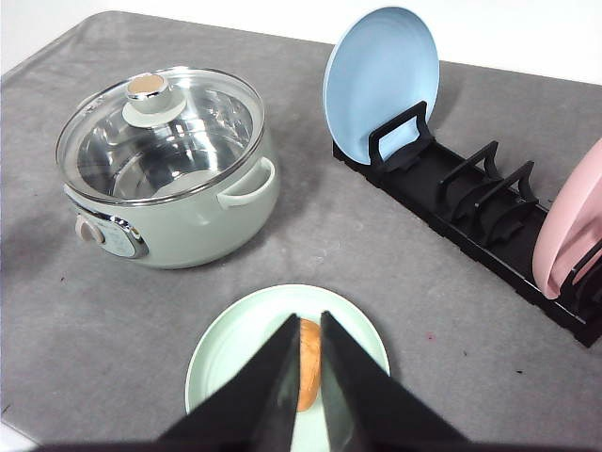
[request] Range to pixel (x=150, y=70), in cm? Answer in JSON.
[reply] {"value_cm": 83.4}
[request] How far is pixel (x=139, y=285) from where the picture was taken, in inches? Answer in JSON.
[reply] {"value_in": 20.6}
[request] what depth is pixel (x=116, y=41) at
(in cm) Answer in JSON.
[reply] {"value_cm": 91.6}
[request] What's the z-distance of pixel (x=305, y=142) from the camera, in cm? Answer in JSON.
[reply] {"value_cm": 66.9}
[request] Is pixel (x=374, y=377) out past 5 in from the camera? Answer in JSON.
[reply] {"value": false}
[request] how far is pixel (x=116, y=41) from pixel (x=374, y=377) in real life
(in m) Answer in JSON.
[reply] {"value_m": 1.028}
